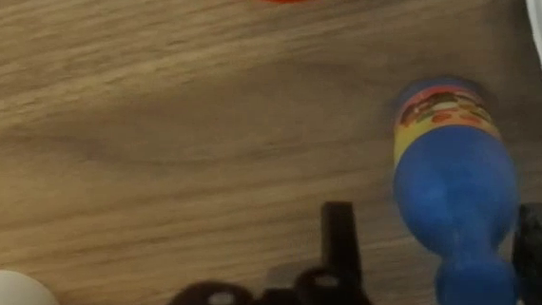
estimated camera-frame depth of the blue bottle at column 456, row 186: 16.2 centimetres
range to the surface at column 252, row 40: 24.0 centimetres
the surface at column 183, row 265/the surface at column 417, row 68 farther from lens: the surface at column 183, row 265
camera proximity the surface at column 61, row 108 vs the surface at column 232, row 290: the surface at column 232, row 290
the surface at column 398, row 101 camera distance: 23.7 centimetres
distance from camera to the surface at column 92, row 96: 25.7 centimetres
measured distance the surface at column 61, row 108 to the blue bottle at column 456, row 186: 15.7 centimetres
